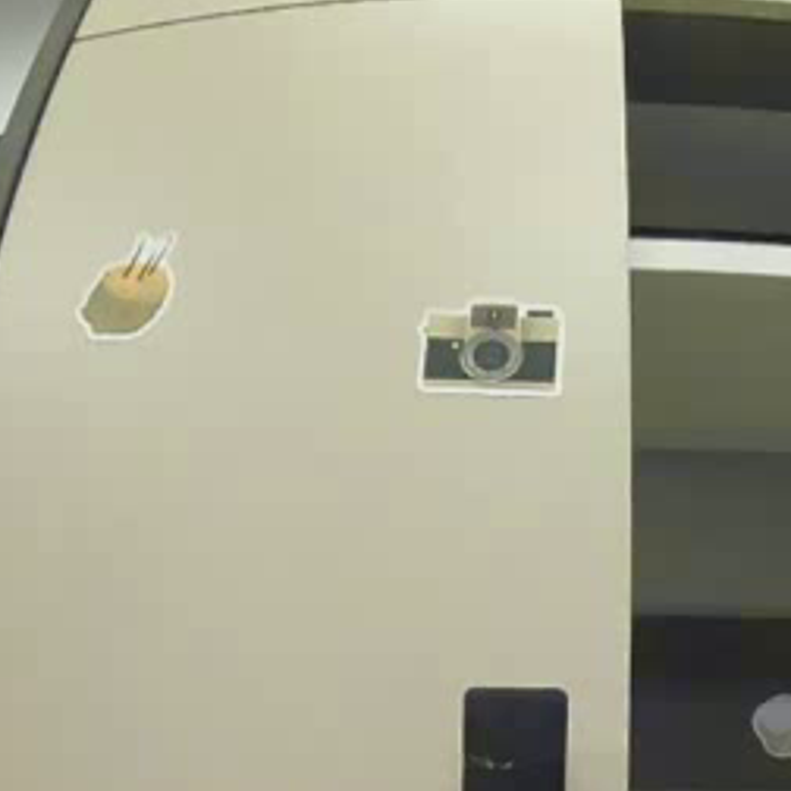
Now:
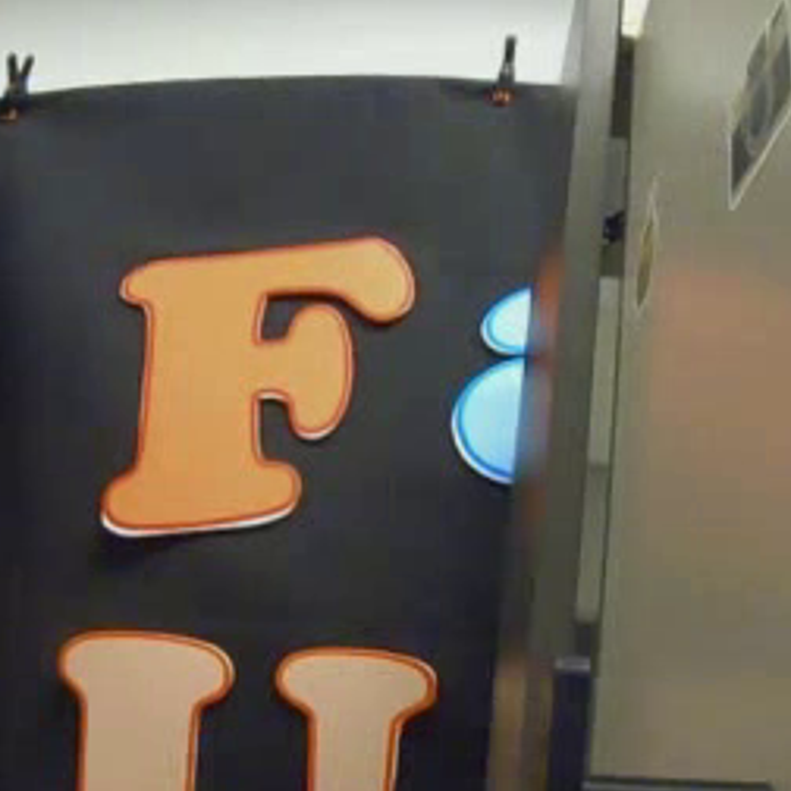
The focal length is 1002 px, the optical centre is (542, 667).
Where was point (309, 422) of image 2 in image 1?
hidden
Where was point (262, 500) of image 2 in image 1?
hidden
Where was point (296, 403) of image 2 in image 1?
hidden
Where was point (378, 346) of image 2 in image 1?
hidden
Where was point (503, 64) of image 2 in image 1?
hidden
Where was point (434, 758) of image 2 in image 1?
hidden
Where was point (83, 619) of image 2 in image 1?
out of view
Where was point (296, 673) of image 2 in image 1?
hidden
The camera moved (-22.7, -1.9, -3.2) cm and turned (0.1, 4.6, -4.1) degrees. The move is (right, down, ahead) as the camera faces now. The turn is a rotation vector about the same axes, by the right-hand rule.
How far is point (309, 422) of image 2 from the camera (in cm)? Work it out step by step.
Match in image 1: hidden, so can't triangulate
Estimated depth: about 82.2 cm
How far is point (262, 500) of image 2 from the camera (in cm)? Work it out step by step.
Match in image 1: hidden, so can't triangulate
Estimated depth: about 81.1 cm
